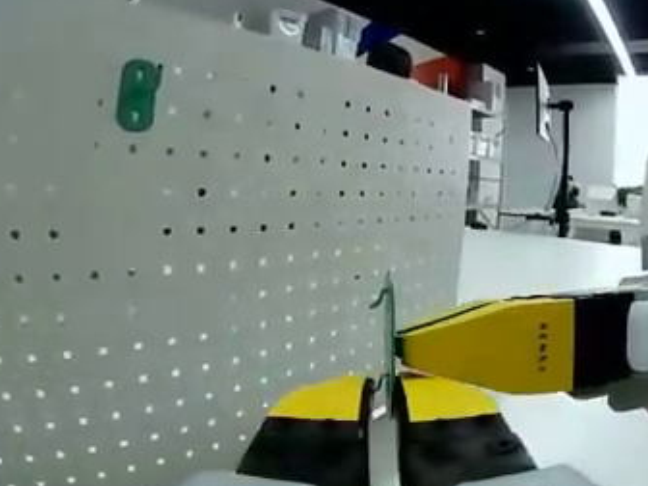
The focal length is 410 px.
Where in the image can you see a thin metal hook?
(388, 334)

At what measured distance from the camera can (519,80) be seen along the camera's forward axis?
4.709 meters

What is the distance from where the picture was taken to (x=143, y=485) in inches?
10.39

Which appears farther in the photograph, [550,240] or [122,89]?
[550,240]

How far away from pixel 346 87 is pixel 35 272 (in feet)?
0.921

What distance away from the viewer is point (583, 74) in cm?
423.9

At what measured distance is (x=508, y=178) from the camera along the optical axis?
4.882m

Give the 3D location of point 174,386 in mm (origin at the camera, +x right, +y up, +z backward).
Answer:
(-112, -108, -276)

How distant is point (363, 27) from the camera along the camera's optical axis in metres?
3.212

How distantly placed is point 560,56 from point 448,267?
530.6 centimetres

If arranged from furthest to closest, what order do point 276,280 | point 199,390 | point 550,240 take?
point 550,240, point 276,280, point 199,390

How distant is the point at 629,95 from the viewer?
12.941 ft

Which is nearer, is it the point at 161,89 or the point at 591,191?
the point at 161,89

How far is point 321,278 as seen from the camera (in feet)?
1.161

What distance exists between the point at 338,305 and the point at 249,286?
0.099m

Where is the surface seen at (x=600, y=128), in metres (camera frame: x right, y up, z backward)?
(3.575, 1.400, -4.251)

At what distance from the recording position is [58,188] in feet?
0.668

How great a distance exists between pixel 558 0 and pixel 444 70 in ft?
4.874
